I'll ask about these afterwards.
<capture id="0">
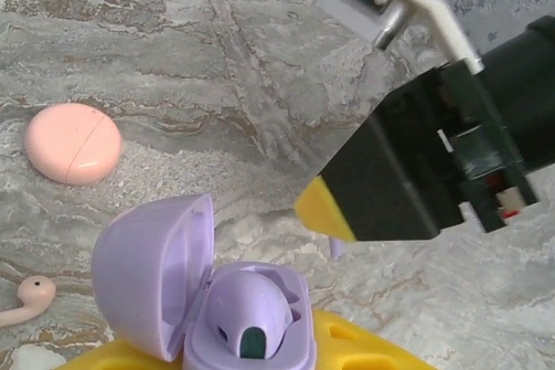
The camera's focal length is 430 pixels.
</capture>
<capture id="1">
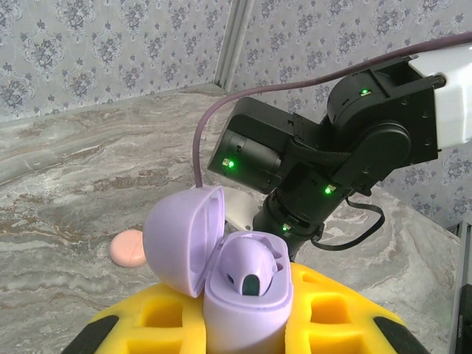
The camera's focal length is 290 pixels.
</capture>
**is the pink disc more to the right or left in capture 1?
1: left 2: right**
1: left

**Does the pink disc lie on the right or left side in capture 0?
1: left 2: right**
1: left

